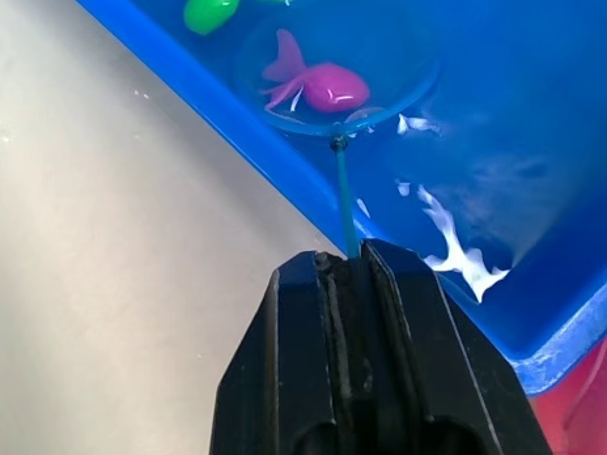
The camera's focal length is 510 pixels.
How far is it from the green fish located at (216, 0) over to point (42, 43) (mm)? around 101 millimetres
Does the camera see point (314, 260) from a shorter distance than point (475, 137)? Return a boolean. true
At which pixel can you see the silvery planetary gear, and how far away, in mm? no silvery planetary gear visible
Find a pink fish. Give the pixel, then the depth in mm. (319, 81), 180 millimetres
